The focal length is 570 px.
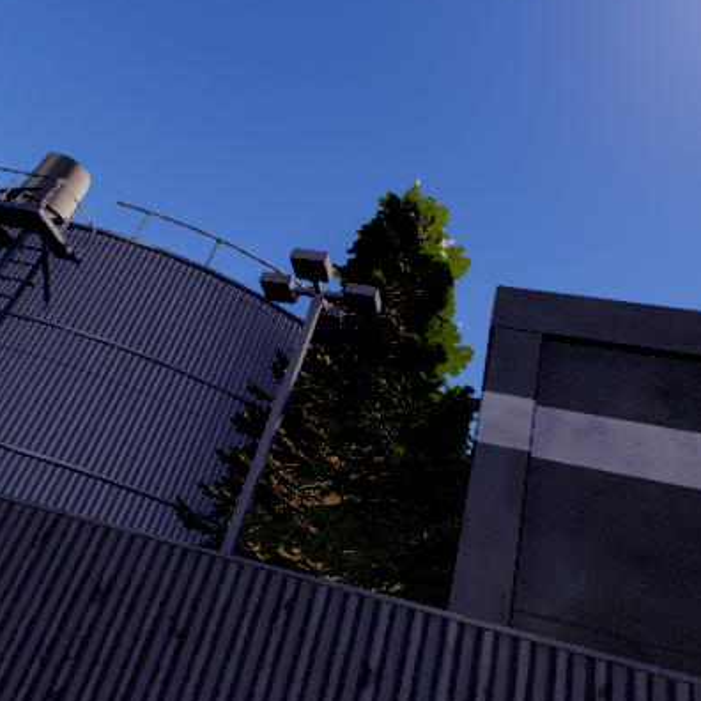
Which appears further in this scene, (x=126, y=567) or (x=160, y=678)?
(x=126, y=567)

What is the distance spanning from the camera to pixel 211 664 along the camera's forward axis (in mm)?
4728

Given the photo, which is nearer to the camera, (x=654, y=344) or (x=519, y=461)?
(x=519, y=461)

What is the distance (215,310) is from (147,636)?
37.7 feet

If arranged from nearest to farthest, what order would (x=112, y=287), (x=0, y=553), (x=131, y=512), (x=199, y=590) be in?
(x=199, y=590) < (x=0, y=553) < (x=131, y=512) < (x=112, y=287)

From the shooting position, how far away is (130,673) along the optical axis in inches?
187

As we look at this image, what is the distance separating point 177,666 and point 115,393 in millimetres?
10150

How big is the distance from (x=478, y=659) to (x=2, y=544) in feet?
14.9

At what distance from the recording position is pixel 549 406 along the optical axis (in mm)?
10414

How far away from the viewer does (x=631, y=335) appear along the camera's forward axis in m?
10.6

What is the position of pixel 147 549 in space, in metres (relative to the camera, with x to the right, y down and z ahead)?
(-1.87, 1.84, 5.28)

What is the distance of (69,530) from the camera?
5.49 metres

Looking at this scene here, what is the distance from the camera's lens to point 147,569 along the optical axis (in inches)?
205

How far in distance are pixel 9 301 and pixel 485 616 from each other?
12.8 meters

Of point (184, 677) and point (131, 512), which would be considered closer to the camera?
point (184, 677)

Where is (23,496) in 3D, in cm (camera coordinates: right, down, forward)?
(-706, 316, 1239)

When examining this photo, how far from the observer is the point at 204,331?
1528 cm

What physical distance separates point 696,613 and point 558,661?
5.61 meters

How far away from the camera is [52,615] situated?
16.8ft

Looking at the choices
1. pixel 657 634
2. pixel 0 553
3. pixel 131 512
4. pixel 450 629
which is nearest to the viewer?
pixel 450 629

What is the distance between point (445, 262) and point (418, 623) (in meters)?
11.8

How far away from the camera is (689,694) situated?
4.13 meters

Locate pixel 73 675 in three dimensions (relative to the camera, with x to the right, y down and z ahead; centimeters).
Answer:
(-233, 274, 484)
